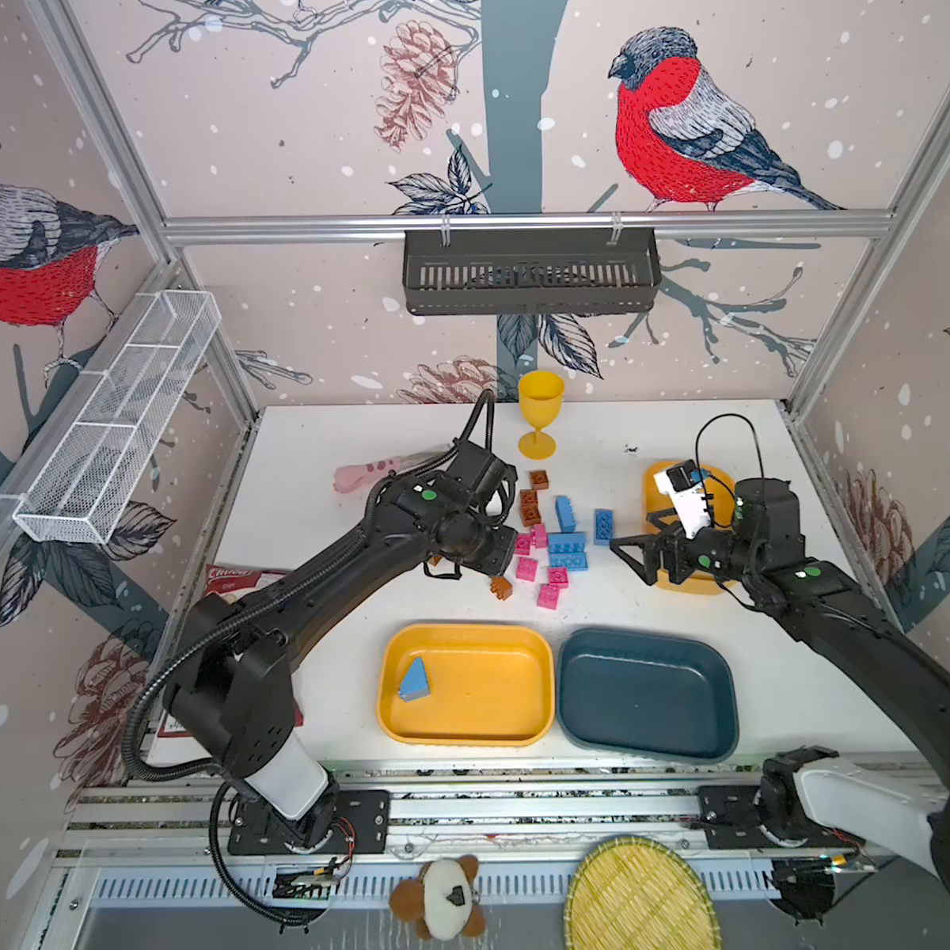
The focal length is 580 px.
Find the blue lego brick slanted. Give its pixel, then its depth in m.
(415, 685), 0.844 m
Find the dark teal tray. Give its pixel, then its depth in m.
(632, 694), 0.846 m
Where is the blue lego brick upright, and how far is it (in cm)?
(566, 511), 105.6 cm
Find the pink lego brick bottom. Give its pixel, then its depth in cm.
(547, 598), 94.3 cm
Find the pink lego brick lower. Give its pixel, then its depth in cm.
(526, 568), 97.6 cm
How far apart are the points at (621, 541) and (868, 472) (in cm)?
59.1
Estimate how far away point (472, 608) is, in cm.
94.5
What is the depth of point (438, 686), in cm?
86.1
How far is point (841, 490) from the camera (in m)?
1.140
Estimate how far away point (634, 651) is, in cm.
88.7
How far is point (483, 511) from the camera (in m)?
0.745
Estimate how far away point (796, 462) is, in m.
1.169
